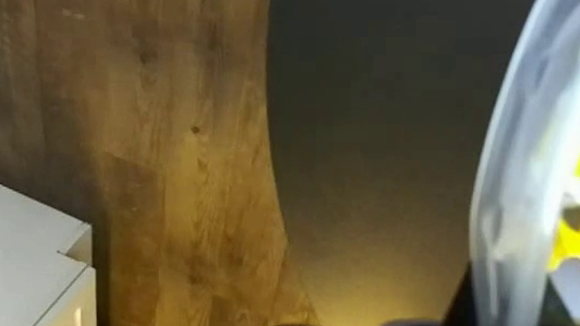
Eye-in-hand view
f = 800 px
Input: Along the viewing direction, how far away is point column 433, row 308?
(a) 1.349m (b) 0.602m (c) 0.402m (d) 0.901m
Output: b
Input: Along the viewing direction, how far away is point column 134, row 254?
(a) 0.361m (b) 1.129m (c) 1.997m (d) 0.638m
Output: c
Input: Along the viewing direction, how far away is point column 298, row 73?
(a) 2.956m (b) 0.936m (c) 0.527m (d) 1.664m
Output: c
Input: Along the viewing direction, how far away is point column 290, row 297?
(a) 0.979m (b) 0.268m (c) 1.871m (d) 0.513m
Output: c
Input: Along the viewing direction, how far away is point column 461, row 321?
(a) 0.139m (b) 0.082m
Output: a
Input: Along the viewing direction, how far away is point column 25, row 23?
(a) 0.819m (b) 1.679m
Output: b
